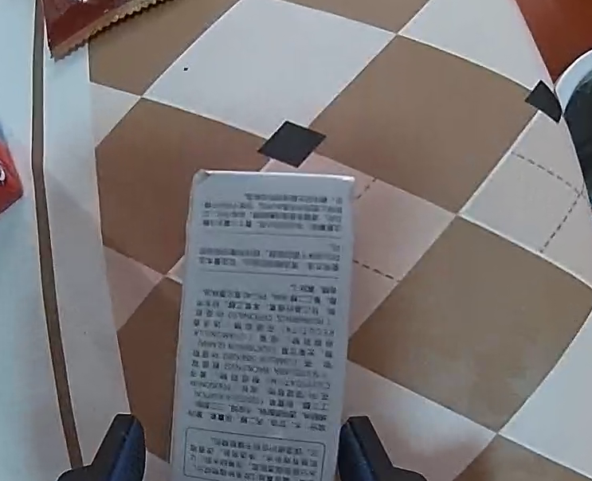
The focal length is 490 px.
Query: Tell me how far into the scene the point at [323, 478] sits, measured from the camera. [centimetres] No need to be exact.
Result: That's 10 centimetres.
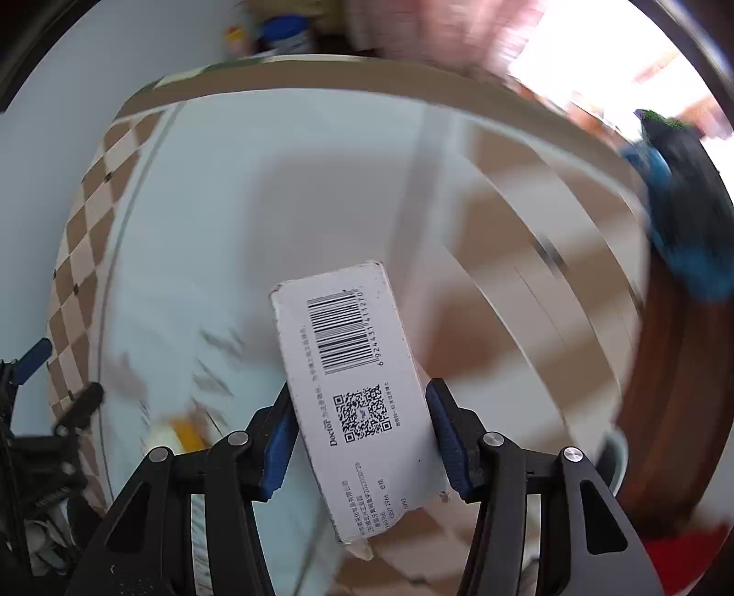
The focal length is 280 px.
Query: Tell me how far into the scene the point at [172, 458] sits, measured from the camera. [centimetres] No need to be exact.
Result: That's 6 centimetres.
